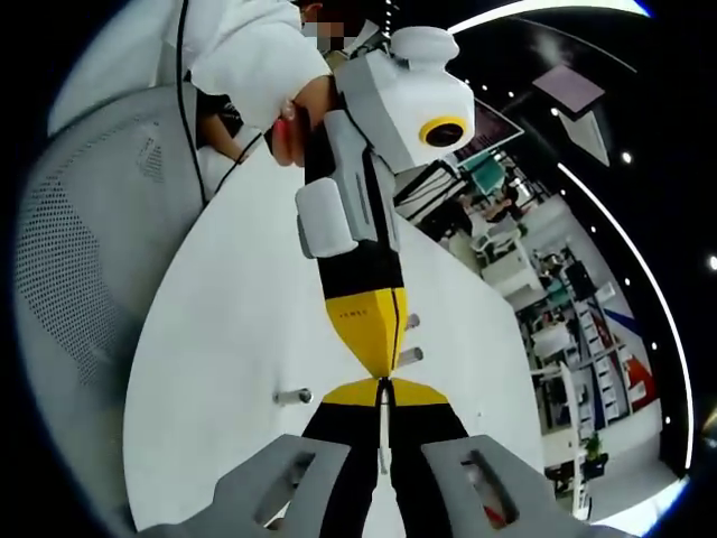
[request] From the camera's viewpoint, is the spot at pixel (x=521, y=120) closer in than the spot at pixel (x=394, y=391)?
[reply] No.
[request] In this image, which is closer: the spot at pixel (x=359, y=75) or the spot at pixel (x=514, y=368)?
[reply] The spot at pixel (x=359, y=75).
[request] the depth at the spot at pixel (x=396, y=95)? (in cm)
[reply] 8.4 cm.
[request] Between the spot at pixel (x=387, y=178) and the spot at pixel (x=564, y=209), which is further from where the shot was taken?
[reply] The spot at pixel (x=564, y=209).
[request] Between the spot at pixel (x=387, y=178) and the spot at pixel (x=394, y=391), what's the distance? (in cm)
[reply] 12.7 cm.
